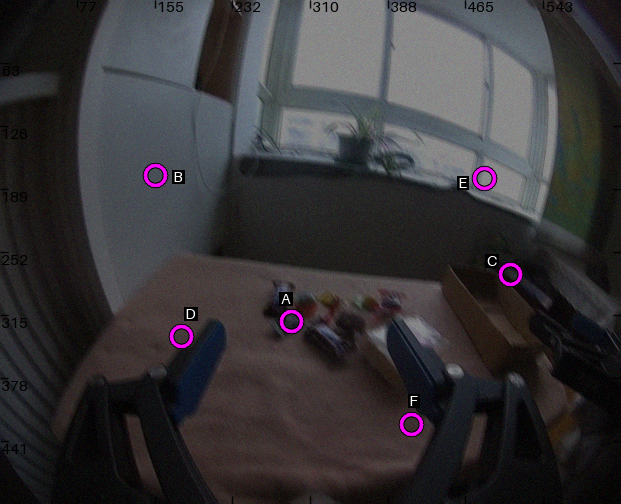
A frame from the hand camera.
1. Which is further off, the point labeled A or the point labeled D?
The point labeled A.
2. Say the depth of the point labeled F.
21.0 centimetres.
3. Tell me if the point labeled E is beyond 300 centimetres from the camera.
No.
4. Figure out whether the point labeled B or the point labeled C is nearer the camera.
The point labeled B.
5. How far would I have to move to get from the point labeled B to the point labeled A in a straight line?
38.5 centimetres.
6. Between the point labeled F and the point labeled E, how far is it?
201.6 centimetres.
